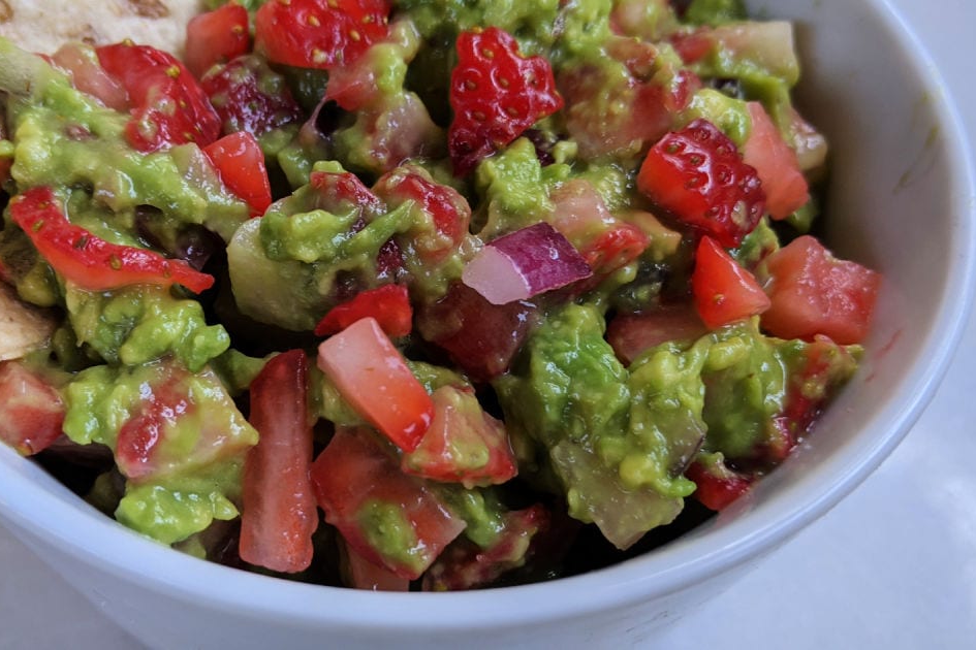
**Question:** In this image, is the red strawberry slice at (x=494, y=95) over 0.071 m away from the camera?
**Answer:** Yes.

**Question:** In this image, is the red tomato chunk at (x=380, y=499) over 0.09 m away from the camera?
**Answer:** Yes.

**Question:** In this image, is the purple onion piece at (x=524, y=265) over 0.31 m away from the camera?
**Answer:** No.

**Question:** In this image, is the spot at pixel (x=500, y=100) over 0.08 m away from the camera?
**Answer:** Yes.

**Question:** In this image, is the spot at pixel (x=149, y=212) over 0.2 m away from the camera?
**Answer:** No.

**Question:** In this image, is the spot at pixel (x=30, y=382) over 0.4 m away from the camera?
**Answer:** No.

